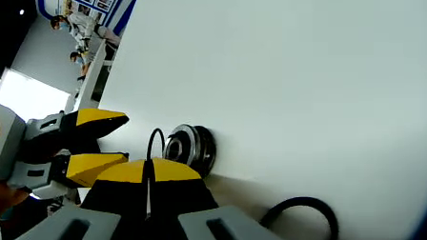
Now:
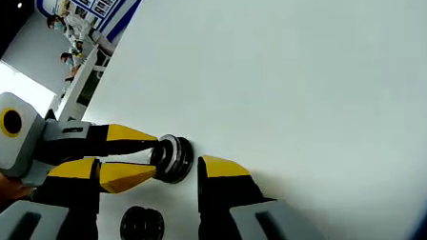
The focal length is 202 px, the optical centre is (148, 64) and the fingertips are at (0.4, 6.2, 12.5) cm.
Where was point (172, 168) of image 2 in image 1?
[193, 163]
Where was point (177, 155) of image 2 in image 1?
[196, 149]
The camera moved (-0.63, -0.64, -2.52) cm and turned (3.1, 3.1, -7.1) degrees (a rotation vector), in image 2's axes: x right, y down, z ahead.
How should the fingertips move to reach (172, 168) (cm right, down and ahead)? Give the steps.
Same point in image 1: (193, 163)
Lens distortion: too large to triangulate
Estimated depth: about 14.3 cm
Right of the camera: about 1.9 cm
Down from the camera: about 8.1 cm
Offset = (right, down, depth) - fingertips = (1.9, 8.1, 14.3) - (0.4, 6.2, 12.5) = (1.5, 1.9, 1.8) cm
Between the fingers? no
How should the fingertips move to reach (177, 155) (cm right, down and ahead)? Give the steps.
Same point in image 1: (196, 149)
Lens distortion: too large to triangulate
Estimated depth: about 14.6 cm
Right of the camera: about 2.2 cm
Down from the camera: about 7.1 cm
Offset = (right, down, depth) - fingertips = (2.2, 7.1, 14.6) - (0.4, 6.2, 12.5) = (1.8, 0.9, 2.1) cm
Between the fingers? no
